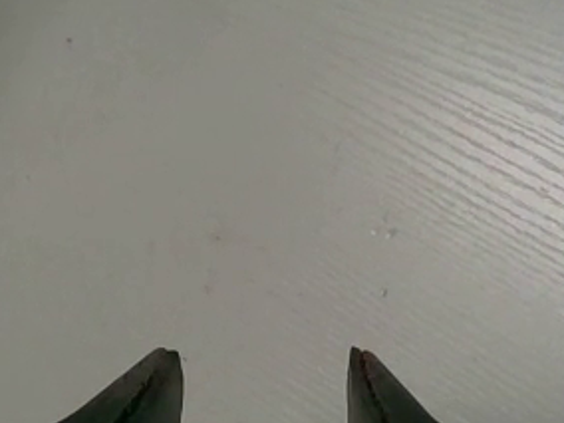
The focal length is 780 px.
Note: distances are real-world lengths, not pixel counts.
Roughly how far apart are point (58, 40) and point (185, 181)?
106mm

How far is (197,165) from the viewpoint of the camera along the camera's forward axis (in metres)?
0.338

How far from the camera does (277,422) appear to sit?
30.1cm

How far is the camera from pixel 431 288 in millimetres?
285

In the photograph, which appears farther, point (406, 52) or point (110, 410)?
point (406, 52)

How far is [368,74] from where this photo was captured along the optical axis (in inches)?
12.24

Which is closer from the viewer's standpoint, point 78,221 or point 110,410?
point 110,410

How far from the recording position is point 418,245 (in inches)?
11.41

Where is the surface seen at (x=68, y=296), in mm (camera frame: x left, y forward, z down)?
(98, 356, 39)

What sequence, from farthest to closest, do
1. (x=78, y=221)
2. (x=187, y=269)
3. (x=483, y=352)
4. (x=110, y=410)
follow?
(x=78, y=221)
(x=187, y=269)
(x=483, y=352)
(x=110, y=410)

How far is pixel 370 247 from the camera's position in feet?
0.977

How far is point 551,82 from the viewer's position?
28.0 cm

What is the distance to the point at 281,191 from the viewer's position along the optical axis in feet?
1.044

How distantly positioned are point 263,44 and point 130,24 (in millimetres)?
72

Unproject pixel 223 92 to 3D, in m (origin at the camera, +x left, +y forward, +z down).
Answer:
(0.025, 0.338, -0.050)

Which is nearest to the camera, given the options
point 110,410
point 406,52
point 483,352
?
point 110,410

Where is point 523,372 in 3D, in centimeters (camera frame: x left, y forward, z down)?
(-8.4, 26.5, 5.6)

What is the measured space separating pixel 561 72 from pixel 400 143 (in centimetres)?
6.3

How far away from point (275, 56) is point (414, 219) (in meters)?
0.093

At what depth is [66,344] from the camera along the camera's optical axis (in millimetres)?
352

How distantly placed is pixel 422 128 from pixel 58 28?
192 millimetres

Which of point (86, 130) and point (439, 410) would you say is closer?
point (439, 410)

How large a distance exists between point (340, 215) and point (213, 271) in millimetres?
60
